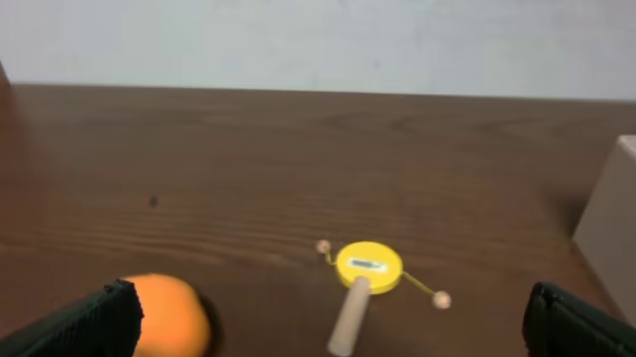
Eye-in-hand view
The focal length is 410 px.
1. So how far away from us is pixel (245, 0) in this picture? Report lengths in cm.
54.5 centimetres
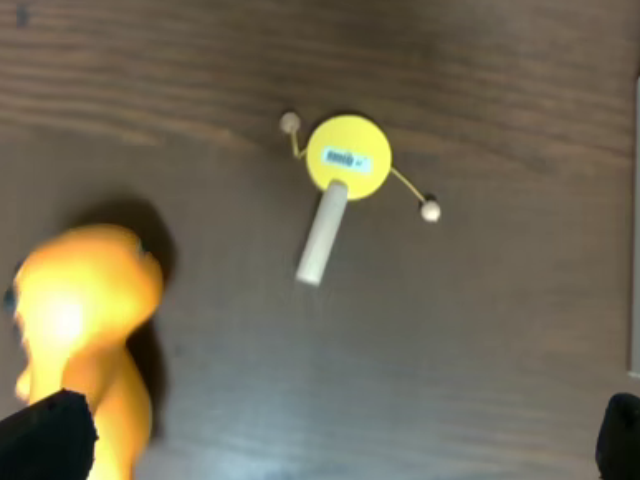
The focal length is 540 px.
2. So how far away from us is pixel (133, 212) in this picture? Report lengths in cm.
32.1 centimetres
